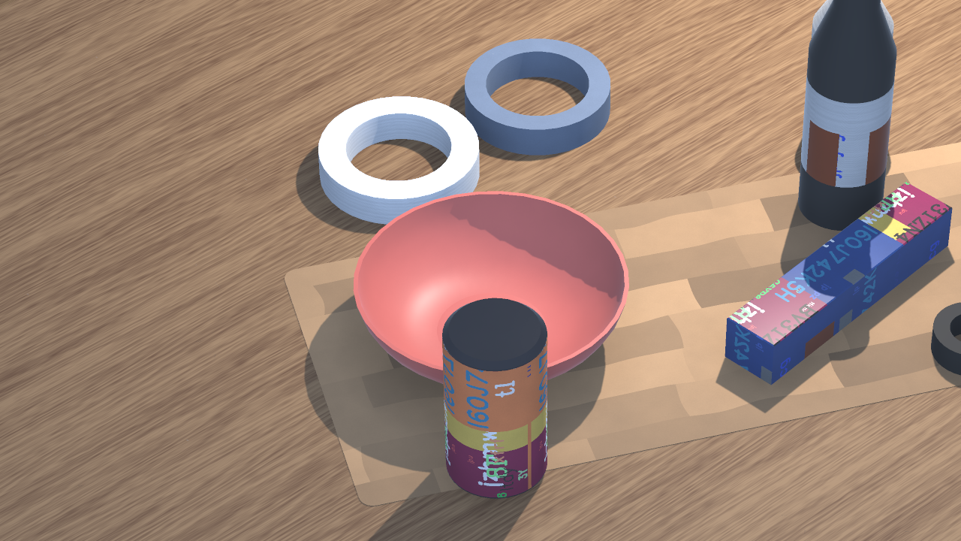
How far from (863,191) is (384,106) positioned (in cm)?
35.6

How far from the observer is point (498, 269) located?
2.189m

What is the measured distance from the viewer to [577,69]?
2.339m

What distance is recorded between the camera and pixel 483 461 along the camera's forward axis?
201.0 cm

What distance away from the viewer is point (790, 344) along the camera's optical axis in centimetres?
210.3

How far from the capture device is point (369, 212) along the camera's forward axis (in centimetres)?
223.7

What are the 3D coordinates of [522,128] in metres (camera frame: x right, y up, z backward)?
(0.030, 0.102, -2.280)

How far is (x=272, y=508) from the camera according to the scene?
2034 mm

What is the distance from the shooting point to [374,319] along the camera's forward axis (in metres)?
2.124

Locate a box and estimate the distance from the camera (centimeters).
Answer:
(837, 282), 213.2 centimeters

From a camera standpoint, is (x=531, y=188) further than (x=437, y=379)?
Yes

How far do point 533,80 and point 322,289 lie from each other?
275mm

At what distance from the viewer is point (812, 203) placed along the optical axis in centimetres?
222.3

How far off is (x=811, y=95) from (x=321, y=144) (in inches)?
14.08

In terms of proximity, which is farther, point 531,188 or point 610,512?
point 531,188

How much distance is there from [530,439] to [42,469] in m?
0.323

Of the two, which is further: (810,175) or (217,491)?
(810,175)

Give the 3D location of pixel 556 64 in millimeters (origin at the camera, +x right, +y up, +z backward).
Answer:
(57, 153, -2351)
